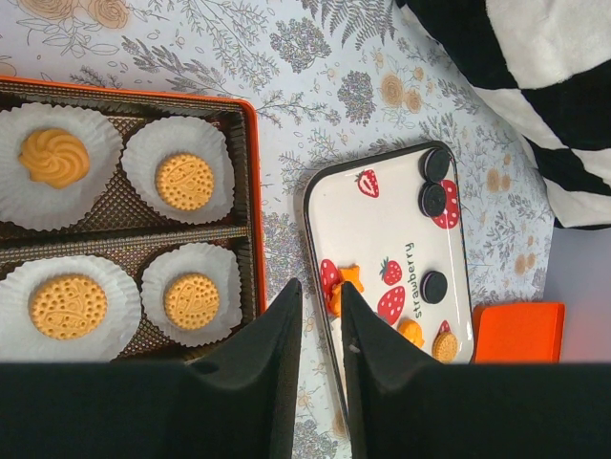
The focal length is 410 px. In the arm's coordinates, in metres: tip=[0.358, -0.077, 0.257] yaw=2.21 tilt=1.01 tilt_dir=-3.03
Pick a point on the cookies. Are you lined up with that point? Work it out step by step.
Cookies: at (185, 182)
Going straight down, the gripper lands at: (146, 244)
Offset right in the picture: about 0.033 m
Offset up in the picture: about 0.051 m
Picture right, in the arm's axes = (cos(yaw), sin(yaw)) = (cos(2.21), sin(2.21)) = (-0.597, 0.803)
Picture up, in the arm's axes = (-sin(yaw), cos(yaw)) = (-0.803, -0.597)
Move = offset right * picture right + offset up * picture up = 0.033 * (-0.597, 0.803) + 0.051 * (-0.803, -0.597) = (-0.061, -0.004) m
Target = tip + move = (0.358, -0.077) + (-0.061, -0.004) = (0.297, -0.081) m
Length of the move = sqrt((-0.061)^2 + (-0.004)^2) = 0.061 m
Lined up (within 0.02 m)? 0.061 >= 0.02, so no
